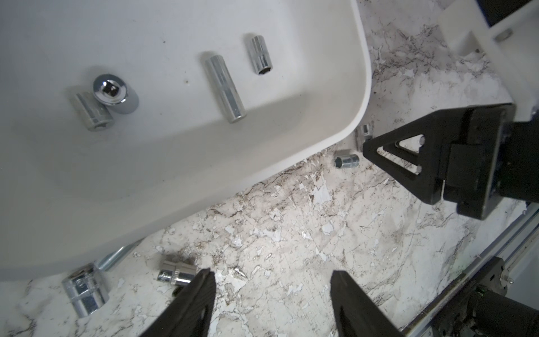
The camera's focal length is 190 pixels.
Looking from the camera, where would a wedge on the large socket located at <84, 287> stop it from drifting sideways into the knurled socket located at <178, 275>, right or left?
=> right
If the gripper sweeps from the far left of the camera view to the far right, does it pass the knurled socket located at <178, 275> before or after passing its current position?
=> before
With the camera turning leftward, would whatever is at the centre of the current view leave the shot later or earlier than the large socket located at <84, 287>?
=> earlier
